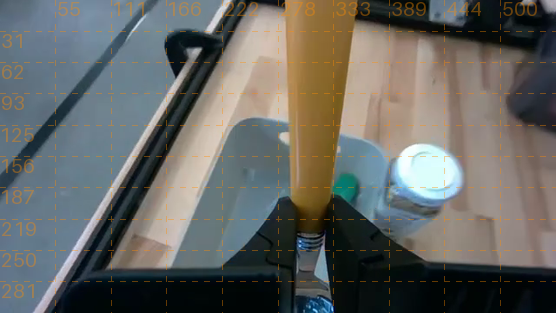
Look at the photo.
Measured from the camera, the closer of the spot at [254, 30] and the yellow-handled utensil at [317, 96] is the yellow-handled utensil at [317, 96].
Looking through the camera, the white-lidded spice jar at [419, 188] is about 19.5 cm away.
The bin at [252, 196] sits 30.1 cm from the camera.
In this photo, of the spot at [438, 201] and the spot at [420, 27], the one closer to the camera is the spot at [438, 201].
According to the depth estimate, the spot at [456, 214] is 29.0 cm from the camera.
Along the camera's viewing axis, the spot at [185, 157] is 32.4 cm out.
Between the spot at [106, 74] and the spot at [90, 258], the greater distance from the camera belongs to the spot at [106, 74].
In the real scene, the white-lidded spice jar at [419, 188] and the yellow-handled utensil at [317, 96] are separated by 15.1 cm, point to point.
